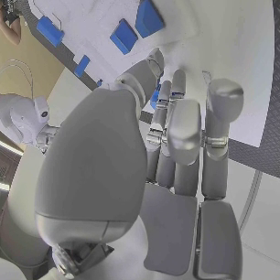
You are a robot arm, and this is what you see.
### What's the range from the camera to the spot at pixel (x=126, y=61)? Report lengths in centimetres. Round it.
The spot at pixel (x=126, y=61) sits about 16 centimetres away.

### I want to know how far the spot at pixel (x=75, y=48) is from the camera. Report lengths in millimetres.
It's 236 millimetres away.

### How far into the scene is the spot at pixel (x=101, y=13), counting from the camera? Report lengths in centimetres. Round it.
Somewhere near 10 centimetres.

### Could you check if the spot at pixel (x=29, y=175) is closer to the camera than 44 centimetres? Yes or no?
no

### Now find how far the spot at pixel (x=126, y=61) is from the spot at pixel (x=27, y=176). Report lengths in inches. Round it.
It's about 57 inches.

